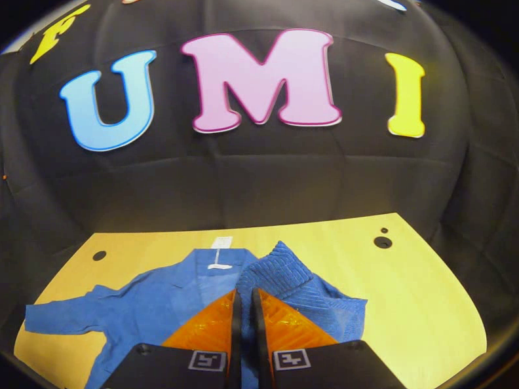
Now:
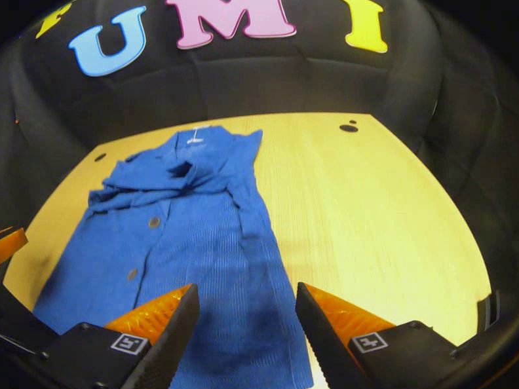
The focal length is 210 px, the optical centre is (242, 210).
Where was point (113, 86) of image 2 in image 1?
[112, 170]
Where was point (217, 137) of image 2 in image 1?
[244, 266]
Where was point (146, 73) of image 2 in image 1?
[153, 159]
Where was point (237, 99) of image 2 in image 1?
[262, 205]
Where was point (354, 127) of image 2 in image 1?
[388, 239]
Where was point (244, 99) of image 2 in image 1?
[269, 206]
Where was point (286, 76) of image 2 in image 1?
[319, 180]
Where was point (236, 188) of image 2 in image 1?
hidden
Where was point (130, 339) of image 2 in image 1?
on the gripper
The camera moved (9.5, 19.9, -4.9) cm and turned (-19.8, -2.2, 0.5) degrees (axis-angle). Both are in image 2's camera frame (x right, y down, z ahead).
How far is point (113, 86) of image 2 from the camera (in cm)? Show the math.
In image 1: (112, 170)
Lens distortion: too large to triangulate
Depth ≈ 52.5 cm
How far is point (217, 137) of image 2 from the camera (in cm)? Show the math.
In image 1: (244, 266)
Lens distortion: too large to triangulate
Depth ≈ 52.7 cm
